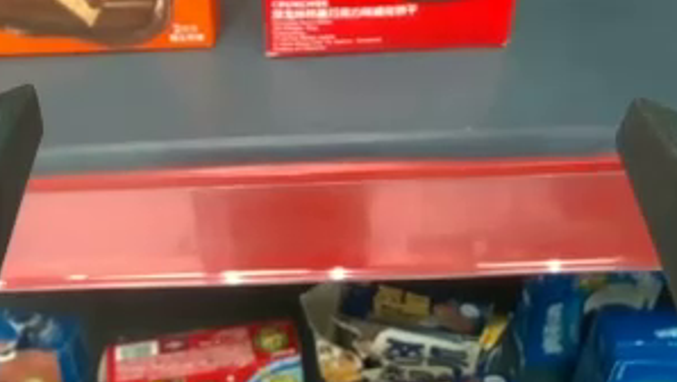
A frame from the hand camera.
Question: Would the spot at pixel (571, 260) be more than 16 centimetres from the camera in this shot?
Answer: Yes.

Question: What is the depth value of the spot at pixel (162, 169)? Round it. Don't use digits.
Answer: Twenty-five centimetres.

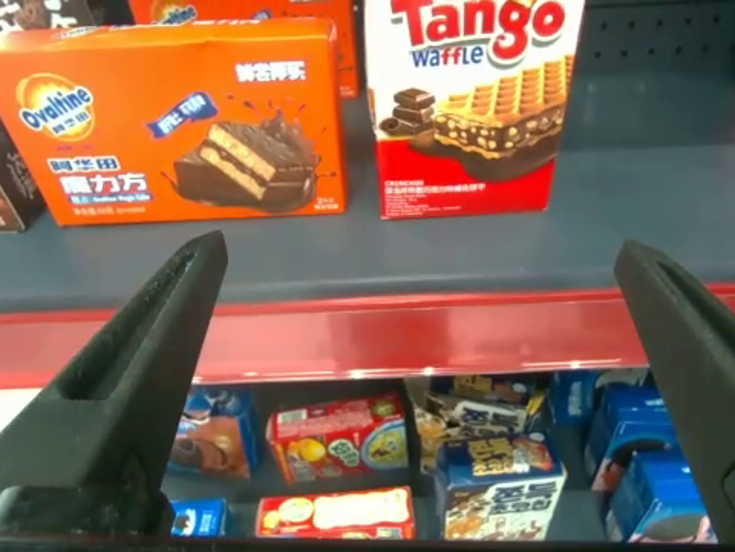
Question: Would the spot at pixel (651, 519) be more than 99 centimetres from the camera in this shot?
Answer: No.

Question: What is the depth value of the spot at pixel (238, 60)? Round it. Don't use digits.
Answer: Twenty-four centimetres.

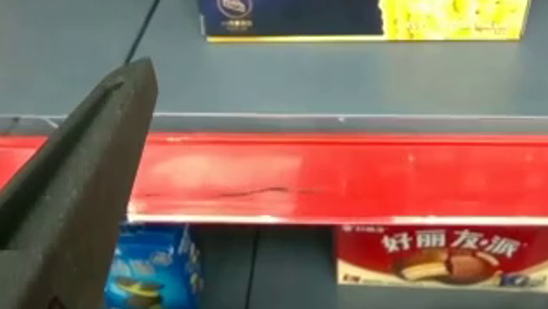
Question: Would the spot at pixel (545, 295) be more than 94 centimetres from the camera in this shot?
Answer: No.

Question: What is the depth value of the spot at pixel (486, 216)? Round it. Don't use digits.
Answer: Thirty centimetres.

